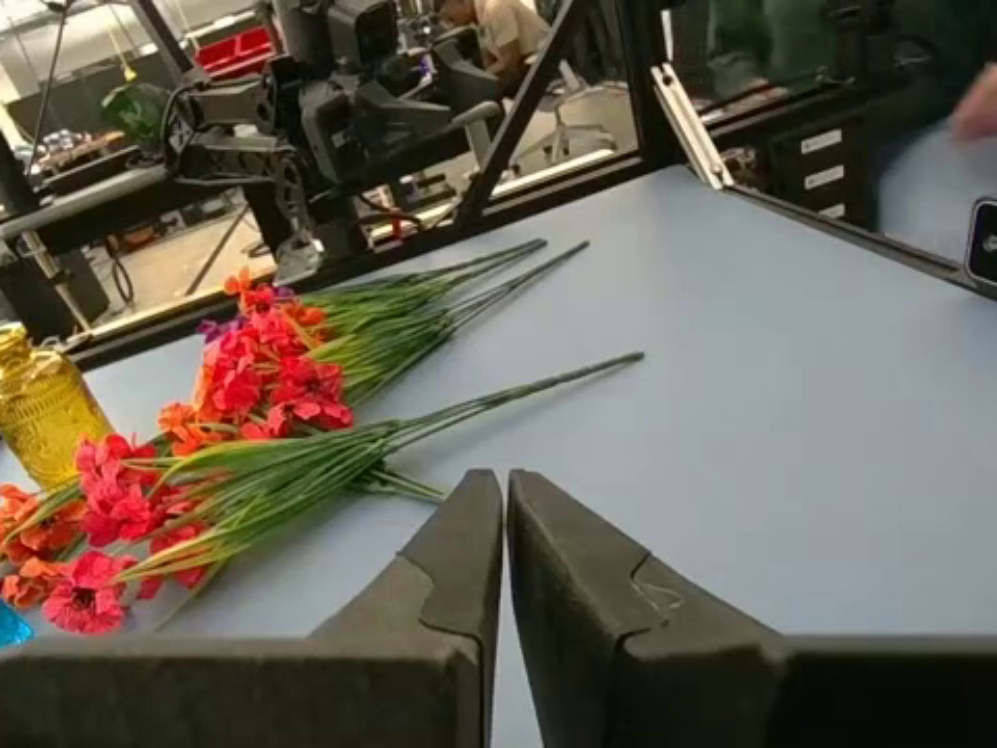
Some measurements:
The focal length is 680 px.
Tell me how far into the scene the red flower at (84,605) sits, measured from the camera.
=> approx. 0.343 metres
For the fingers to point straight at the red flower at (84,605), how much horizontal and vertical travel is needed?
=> left 0.195 metres, down 0.170 metres
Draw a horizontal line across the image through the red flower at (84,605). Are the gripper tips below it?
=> no
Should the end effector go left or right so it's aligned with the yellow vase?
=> left
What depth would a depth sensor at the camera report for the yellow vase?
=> approx. 0.452 metres
